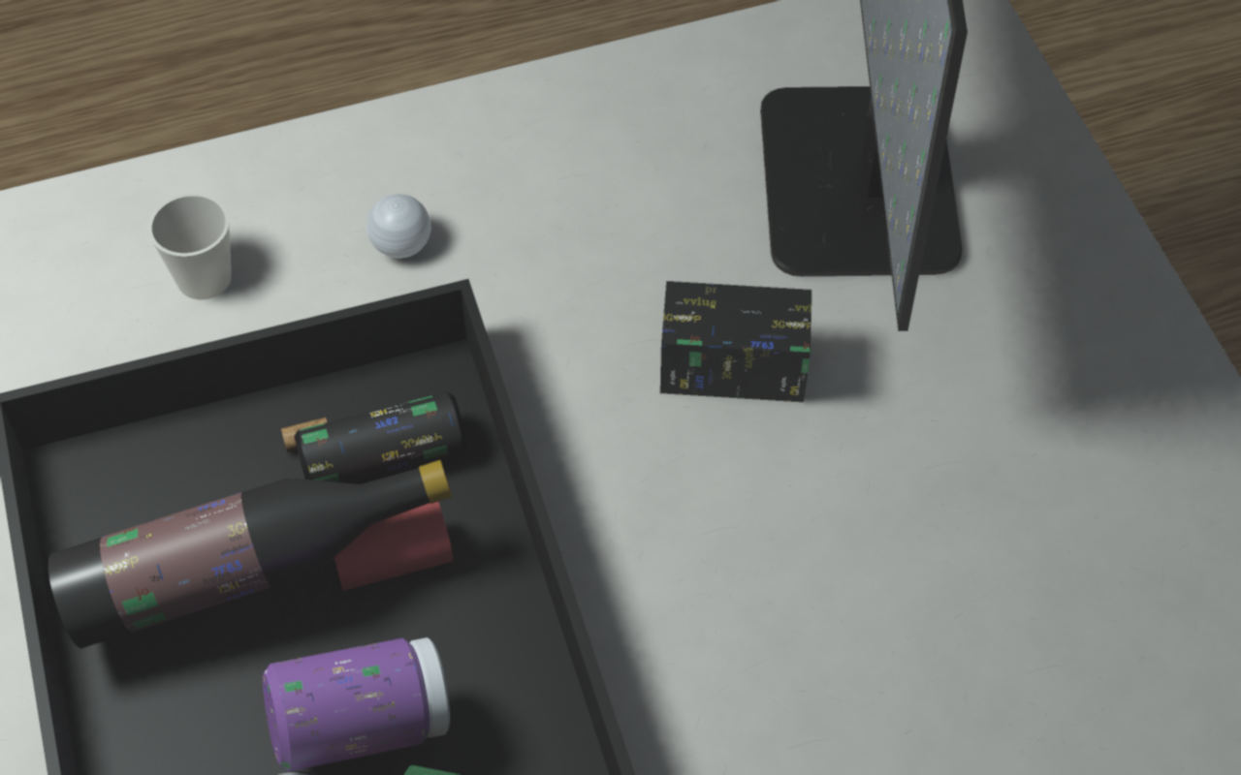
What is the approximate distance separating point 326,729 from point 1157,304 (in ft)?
2.684

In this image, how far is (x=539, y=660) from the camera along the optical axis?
5.104 feet

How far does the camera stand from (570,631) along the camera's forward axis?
4.965 feet

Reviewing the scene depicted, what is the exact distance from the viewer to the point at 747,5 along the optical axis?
9.238 feet

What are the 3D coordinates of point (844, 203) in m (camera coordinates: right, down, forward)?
(0.202, -0.166, 1.803)

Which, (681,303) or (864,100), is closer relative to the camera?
(681,303)

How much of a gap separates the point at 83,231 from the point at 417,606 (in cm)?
50.0

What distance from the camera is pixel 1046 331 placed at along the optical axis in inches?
68.30

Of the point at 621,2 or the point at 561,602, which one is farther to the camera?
the point at 621,2

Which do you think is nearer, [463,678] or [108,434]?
[463,678]

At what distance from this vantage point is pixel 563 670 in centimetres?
155.1

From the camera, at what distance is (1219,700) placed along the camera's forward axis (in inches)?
60.56

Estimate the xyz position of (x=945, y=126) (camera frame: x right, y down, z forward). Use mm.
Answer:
(222, -179, 1368)

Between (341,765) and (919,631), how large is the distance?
459 mm

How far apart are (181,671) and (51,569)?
133 millimetres

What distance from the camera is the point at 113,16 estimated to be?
9.206ft

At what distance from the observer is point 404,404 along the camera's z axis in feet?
5.358
